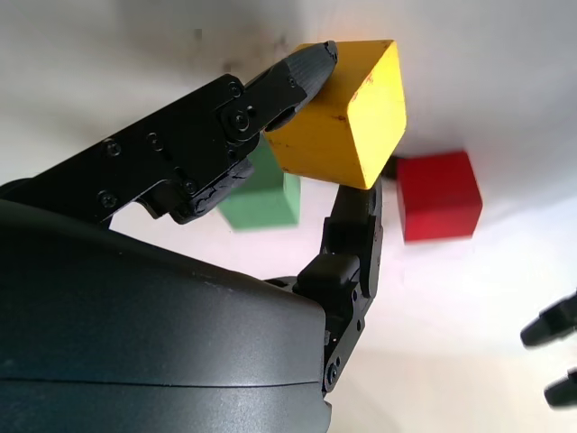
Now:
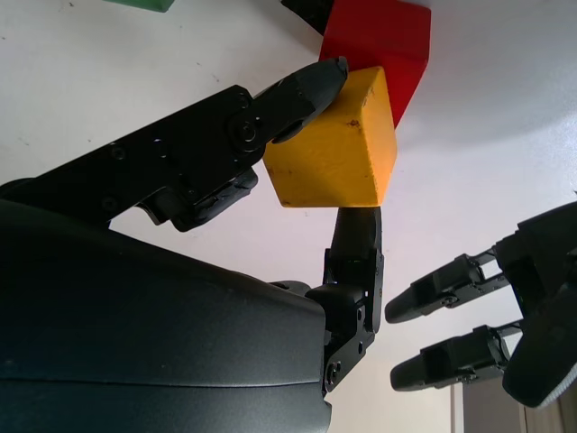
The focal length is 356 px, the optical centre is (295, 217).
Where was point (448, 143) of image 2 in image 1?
[508, 211]
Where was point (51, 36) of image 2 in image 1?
[194, 231]
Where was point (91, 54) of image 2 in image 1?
[221, 233]
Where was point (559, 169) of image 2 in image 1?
out of view
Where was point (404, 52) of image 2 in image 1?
[464, 203]
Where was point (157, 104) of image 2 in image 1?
[270, 246]
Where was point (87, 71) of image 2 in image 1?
[218, 242]
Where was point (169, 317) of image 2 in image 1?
on the gripper
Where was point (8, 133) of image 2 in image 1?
hidden
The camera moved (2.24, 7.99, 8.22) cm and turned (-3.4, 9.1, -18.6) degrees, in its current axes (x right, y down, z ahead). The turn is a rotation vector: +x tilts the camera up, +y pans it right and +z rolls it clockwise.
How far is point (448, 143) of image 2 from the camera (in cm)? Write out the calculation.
In image 1: (508, 211)
Lens distortion: small
Corrected for the turn = (508, 211) rotated by (3.4, -9.1, 18.6) degrees = (433, 246)
Shift in y = 246 − 143 = 103 px
Pixels from centre = 246 − 217 = 29 px
Depth = (focal length × move down − pixels from centre × move ahead) ÷ shift = (356 × 7.99 − 29 × 8.22) ÷ 103 = (2844.44 − 238.38) ÷ 103 = 2606.06 ÷ 103 = 25.3 cm
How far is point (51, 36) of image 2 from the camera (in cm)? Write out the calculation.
In image 1: (194, 231)
Lens distortion: small
Corrected for the turn = (194, 231) rotated by (3.4, -9.1, 18.6) degrees = (135, 166)
Shift in y = 166 − 36 = 130 px
Pixels from centre = 166 − 217 = -51 px
Depth = (focal length × move down − pixels from centre × move ahead) ÷ shift = (356 × 7.99 − (-51) × 8.22) ÷ 130 = (2844.44 − (-419.22)) ÷ 130 = 3263.66 ÷ 130 = 25.1 cm
